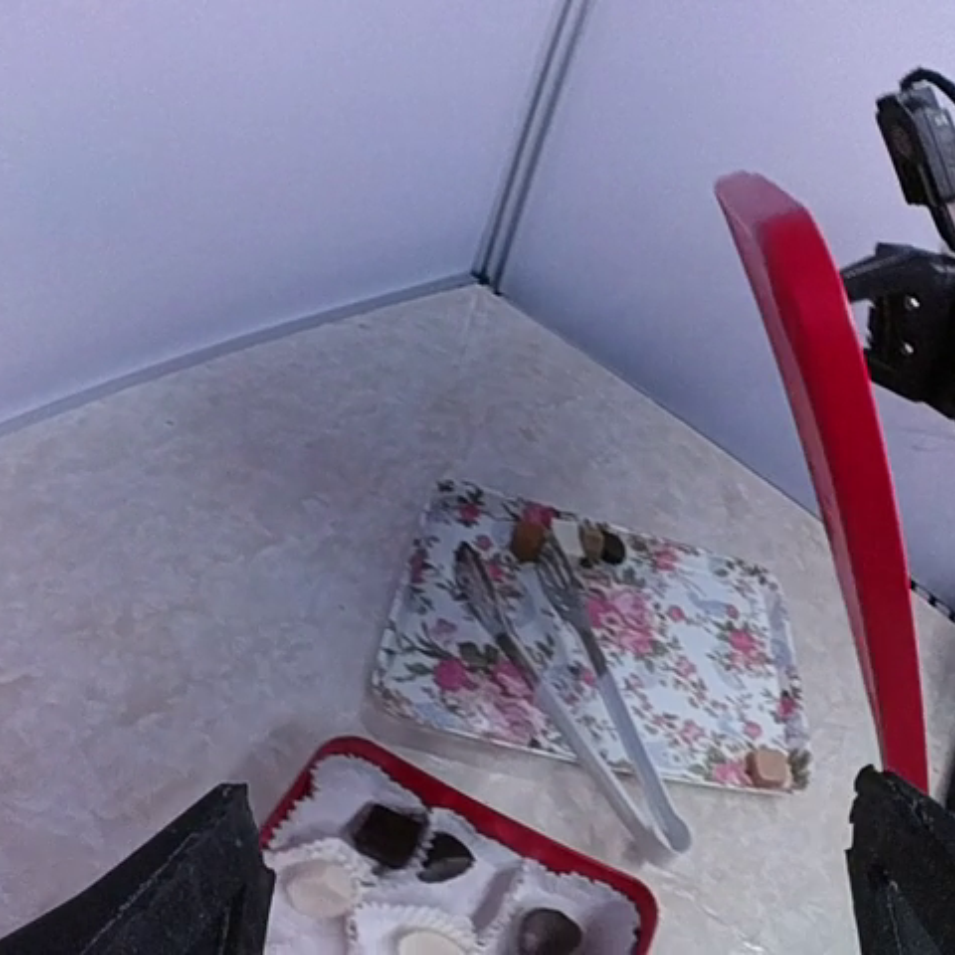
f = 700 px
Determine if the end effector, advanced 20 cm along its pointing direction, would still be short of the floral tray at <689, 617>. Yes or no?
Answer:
yes
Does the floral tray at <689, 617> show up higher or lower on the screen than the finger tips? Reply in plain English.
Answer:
The floral tray at <689, 617> is higher in the frame.
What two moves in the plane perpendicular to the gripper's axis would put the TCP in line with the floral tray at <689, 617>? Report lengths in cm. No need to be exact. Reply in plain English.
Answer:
Shift 11 cm right and 24 cm down.
